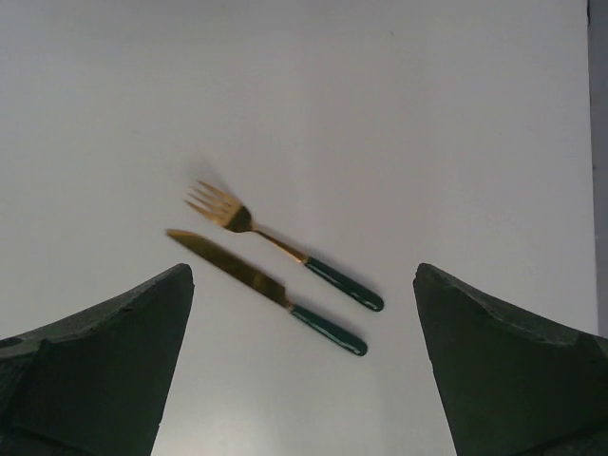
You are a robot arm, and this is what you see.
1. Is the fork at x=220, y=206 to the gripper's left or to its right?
Left.
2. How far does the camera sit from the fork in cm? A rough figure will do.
29 cm.
